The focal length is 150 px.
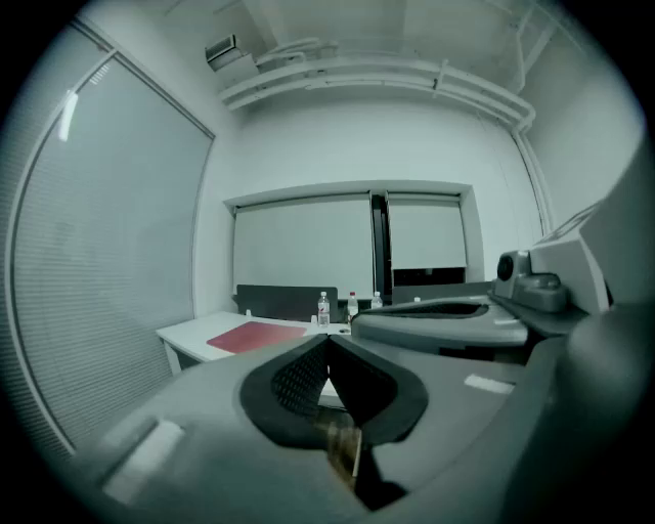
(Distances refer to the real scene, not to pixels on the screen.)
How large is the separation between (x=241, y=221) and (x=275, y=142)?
84.5 centimetres

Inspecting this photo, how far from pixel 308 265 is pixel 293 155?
0.982m

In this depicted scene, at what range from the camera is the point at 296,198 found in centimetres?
130.3

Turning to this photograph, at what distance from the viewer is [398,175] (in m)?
1.028

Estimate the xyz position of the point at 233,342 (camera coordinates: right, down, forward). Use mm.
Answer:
(-490, 434, 682)

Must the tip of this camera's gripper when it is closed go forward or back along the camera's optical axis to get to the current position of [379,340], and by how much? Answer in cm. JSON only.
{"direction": "back", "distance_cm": 3.7}

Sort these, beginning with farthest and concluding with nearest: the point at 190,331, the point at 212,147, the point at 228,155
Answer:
the point at 228,155 > the point at 212,147 > the point at 190,331

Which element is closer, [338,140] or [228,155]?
[338,140]

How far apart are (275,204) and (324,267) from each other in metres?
0.738

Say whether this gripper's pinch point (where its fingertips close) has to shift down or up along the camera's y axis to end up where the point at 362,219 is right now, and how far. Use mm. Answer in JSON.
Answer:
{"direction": "up", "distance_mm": 377}

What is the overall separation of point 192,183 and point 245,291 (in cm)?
99.3

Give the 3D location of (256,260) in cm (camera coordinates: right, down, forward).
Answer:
(-64.3, 0.6, 132.6)

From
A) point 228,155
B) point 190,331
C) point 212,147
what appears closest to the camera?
point 190,331

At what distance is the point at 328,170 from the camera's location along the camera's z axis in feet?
3.671

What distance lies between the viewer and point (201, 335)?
2.289ft

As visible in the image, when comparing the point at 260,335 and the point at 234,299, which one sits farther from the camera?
the point at 234,299

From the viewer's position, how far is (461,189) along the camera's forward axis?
3.358 feet

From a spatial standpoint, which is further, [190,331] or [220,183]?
[220,183]

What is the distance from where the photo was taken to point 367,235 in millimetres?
1185

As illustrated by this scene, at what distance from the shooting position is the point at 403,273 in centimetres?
116.3

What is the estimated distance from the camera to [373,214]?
4.009 feet

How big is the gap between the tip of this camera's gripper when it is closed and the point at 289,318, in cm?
104.9

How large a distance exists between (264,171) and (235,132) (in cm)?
79.9

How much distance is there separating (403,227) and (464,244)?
594 mm

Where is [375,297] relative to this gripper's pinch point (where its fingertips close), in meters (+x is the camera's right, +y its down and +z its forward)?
(0.285, 0.178, 0.803)

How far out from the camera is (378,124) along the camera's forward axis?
109.4cm

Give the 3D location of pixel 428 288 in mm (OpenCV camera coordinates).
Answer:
(651, 183, 886)
